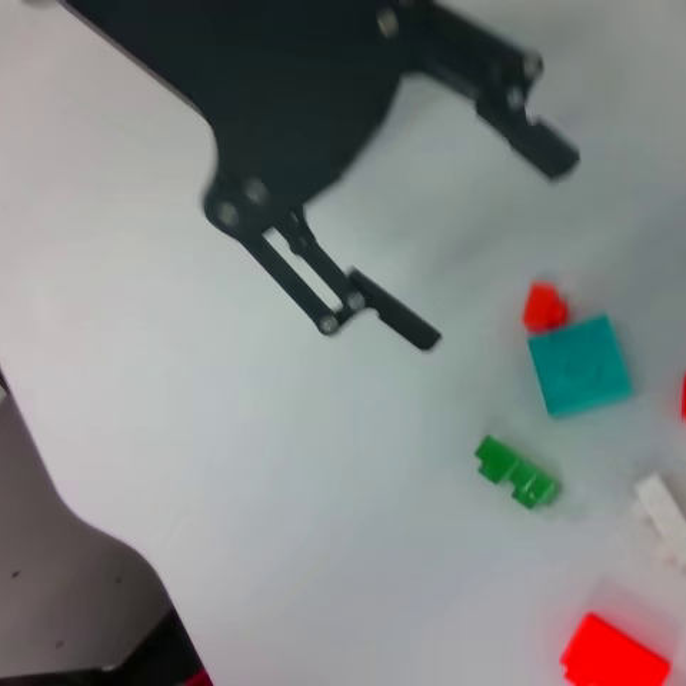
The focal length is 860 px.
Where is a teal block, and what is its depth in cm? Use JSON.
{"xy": [579, 366], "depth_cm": 31.9}
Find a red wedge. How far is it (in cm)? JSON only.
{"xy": [616, 650], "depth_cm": 28.9}
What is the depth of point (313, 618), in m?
0.329
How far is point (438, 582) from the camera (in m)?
0.320
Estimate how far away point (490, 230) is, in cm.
35.1
